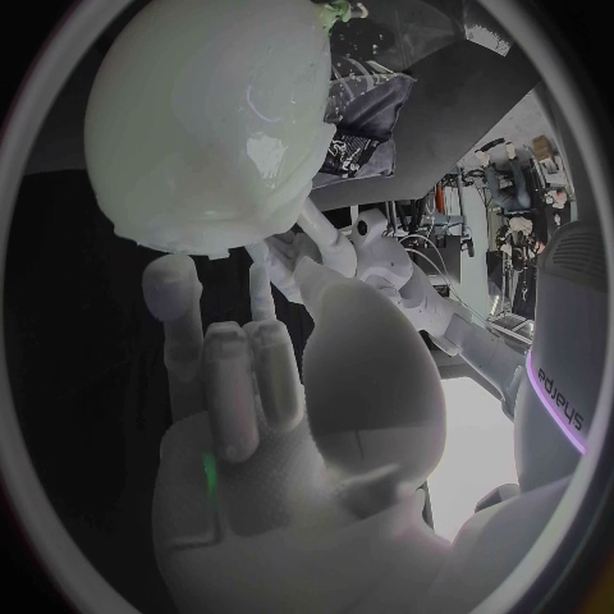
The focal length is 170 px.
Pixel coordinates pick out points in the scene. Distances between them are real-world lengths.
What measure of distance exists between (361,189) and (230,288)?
716 mm

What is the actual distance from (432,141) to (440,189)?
145.5cm

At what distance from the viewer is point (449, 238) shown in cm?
105.7

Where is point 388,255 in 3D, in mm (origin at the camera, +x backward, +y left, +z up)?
(-237, -130, 62)

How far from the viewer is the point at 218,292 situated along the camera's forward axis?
78.4 cm

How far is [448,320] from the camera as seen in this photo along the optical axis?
336mm

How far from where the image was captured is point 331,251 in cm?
19.9

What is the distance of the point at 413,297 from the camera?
26.8cm

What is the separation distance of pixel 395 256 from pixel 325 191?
32.2cm

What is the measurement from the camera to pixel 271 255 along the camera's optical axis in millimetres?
216

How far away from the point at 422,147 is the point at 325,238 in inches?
11.71

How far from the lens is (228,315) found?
0.836 metres

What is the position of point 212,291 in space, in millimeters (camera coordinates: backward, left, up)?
(-752, 422, 58)

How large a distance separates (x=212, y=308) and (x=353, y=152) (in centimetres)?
75.5

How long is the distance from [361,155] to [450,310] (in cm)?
35.8

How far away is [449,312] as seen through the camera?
33.5 centimetres

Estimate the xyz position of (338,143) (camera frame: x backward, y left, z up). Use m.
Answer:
(-0.233, -0.060, 0.215)

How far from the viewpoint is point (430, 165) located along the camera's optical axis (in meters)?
0.294
